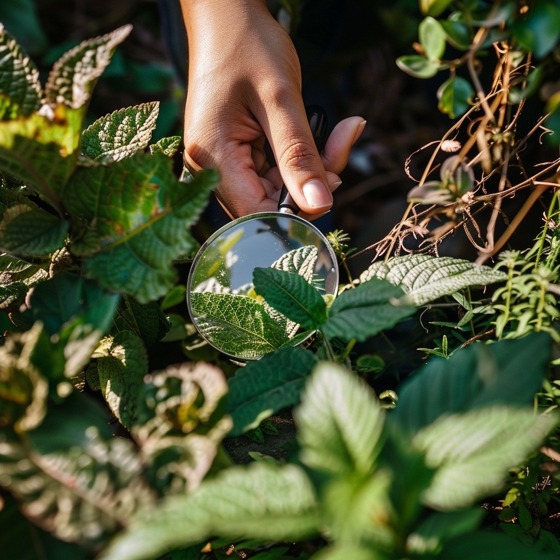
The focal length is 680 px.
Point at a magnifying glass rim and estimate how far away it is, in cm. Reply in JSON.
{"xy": [229, 227], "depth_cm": 34.5}
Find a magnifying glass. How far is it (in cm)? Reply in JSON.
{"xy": [247, 253], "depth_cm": 34.5}
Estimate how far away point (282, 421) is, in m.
0.315
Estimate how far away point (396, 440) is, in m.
0.199
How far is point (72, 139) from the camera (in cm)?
23.8
